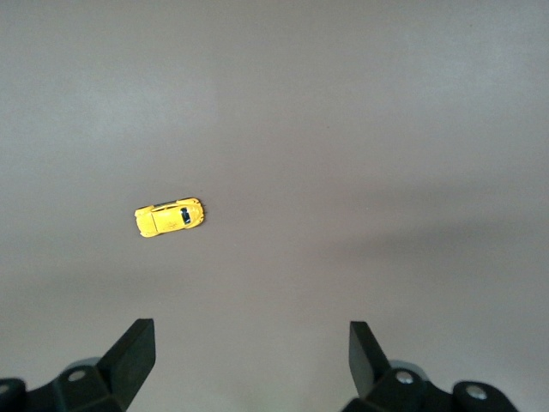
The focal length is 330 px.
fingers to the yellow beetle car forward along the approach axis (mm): 343
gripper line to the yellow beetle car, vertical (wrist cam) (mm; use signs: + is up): 6
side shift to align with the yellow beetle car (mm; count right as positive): -147
